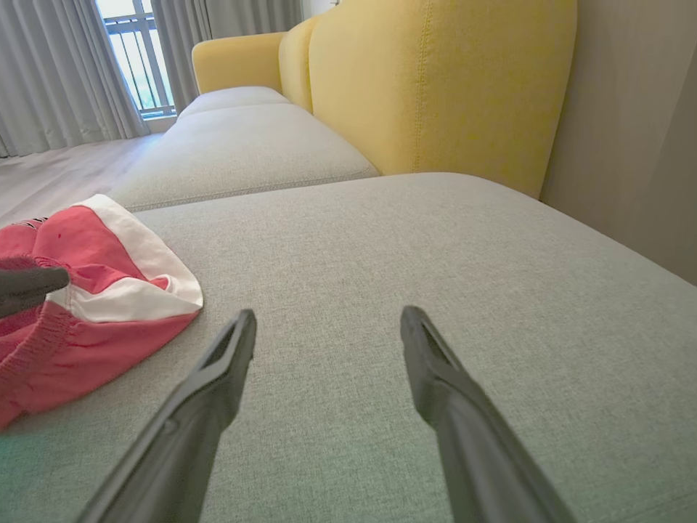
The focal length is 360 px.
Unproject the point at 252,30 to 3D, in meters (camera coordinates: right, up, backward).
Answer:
(-0.858, 2.052, -3.247)

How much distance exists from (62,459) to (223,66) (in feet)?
9.46

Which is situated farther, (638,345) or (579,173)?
(579,173)

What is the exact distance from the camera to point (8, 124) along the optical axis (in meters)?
2.98

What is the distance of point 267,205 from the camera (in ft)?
1.44

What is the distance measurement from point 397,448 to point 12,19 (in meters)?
4.28

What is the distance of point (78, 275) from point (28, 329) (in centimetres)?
4.2

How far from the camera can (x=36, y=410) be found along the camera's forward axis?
18.0 centimetres

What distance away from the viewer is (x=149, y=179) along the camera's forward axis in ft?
2.24

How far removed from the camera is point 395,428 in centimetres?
18.5

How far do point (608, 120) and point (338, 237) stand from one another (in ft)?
1.88

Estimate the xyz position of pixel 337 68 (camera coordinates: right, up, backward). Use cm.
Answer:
(-3.2, 55.4, -107.0)

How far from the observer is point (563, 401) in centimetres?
19.9

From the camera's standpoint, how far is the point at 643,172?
0.60m

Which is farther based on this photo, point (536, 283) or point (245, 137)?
point (245, 137)

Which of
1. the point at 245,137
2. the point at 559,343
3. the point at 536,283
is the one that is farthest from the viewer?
the point at 245,137

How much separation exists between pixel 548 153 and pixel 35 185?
2.74 metres

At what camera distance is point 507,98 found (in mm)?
652

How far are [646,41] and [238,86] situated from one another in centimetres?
252.1

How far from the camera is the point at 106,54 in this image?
3.02 m

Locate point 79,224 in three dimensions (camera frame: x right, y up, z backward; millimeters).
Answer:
(-194, 27, -245)

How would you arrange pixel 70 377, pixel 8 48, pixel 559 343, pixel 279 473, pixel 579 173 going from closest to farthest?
pixel 279 473
pixel 70 377
pixel 559 343
pixel 579 173
pixel 8 48

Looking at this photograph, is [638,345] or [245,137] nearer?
[638,345]
